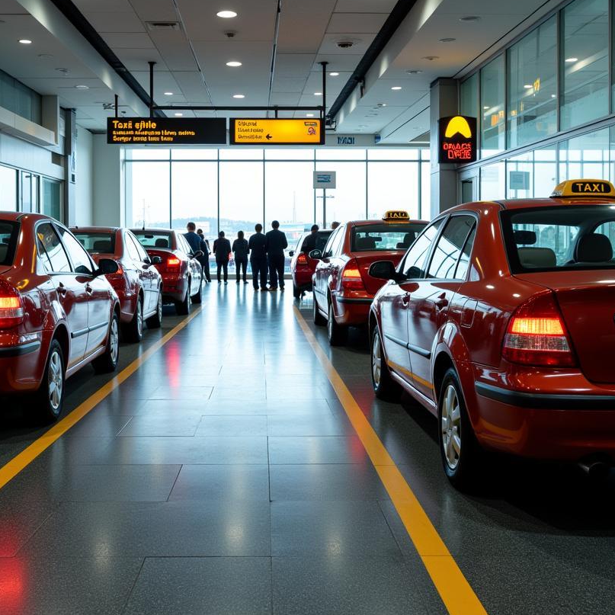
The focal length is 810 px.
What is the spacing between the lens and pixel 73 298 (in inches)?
259

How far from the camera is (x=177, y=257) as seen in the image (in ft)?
47.4

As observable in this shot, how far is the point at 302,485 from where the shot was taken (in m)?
4.51

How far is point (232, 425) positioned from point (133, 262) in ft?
18.0

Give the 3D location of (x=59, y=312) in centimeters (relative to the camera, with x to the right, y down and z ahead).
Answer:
(-188, 3, 610)

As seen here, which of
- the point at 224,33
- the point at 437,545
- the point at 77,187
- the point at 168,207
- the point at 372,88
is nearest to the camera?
the point at 437,545

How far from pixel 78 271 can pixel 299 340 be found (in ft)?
15.5

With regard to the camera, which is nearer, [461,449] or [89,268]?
[461,449]

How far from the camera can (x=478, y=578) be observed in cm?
327

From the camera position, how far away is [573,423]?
3.61 meters

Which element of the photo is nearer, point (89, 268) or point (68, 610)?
point (68, 610)

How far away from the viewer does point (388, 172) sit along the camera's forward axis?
1224 inches

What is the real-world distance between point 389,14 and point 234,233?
17.8 meters

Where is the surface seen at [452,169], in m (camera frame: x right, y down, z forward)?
(3.16, -3.01, 17.81)

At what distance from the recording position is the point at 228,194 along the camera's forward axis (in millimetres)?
30842

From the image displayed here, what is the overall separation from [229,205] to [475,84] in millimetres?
15637

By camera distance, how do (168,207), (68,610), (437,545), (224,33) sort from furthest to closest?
1. (168,207)
2. (224,33)
3. (437,545)
4. (68,610)

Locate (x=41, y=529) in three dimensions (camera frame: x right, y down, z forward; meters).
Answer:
(-1.23, 1.03, 3.75)

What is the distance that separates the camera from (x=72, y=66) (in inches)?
661

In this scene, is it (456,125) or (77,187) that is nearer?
(456,125)

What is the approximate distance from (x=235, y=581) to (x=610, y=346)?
1910 millimetres

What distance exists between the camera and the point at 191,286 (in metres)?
16.3

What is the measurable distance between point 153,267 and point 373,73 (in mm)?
8734
